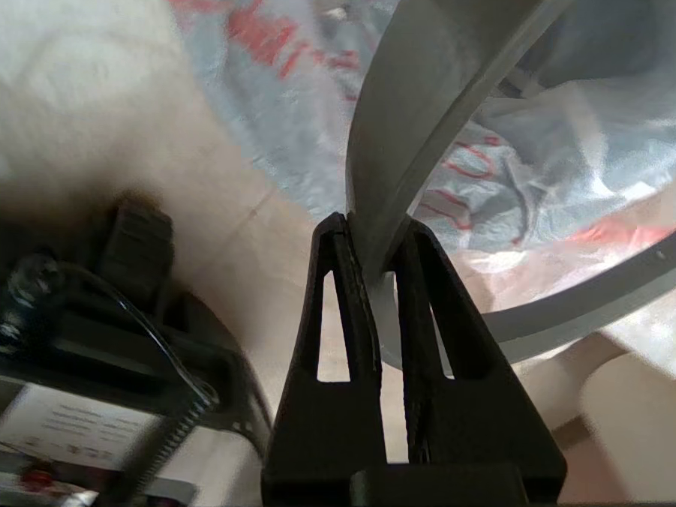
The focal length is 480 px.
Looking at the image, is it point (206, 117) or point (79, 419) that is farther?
point (206, 117)

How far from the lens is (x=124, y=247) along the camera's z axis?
420mm

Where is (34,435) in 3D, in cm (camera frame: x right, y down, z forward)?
(-21.1, 12.6, 33.5)

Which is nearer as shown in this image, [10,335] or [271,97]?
[10,335]

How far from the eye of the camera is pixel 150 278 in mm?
426

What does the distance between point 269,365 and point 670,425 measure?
545mm

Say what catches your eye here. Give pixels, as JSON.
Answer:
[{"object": "grey rim ring", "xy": [427, 75]}]

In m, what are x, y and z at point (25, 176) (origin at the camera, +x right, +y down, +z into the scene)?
(-0.302, -0.074, 0.465)

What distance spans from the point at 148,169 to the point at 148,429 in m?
0.252

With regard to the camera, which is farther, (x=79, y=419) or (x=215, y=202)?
(x=215, y=202)

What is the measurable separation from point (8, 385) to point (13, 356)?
18 mm

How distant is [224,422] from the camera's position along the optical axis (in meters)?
0.377

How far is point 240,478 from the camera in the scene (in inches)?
16.79

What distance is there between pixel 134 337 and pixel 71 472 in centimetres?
12.4

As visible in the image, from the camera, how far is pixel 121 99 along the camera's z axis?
0.427 m

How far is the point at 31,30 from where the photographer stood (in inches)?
14.98

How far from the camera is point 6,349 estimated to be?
0.968 ft

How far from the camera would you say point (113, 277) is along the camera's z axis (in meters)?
0.401
